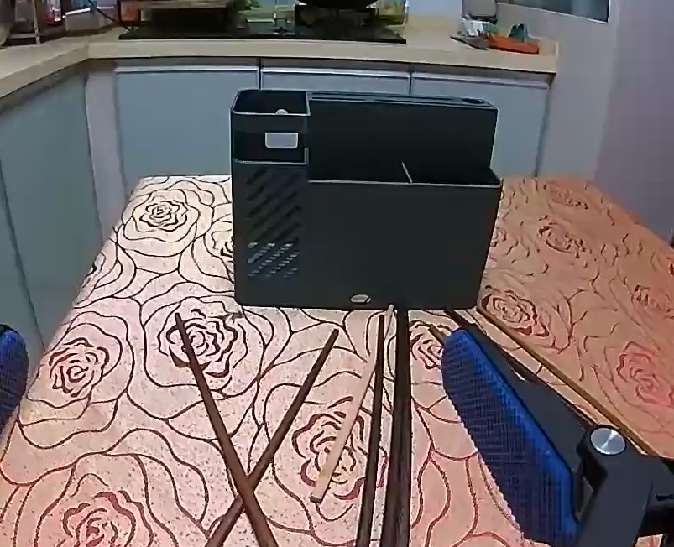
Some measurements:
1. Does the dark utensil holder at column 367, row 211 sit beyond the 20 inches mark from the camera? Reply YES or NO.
NO
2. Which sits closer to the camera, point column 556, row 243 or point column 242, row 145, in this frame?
Point column 242, row 145
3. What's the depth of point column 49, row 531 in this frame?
~8.8 inches
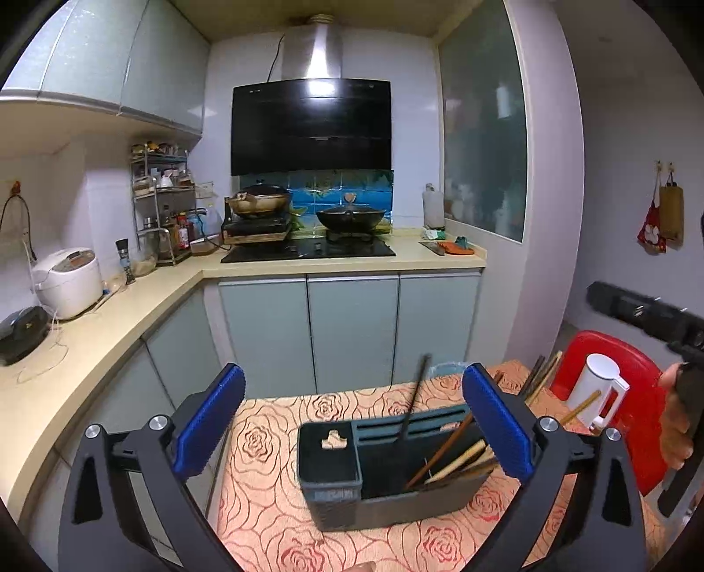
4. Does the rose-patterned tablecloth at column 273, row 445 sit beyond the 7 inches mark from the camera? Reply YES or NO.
YES
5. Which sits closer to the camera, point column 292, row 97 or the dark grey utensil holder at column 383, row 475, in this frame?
The dark grey utensil holder at column 383, row 475
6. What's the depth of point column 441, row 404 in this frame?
~18.9 inches
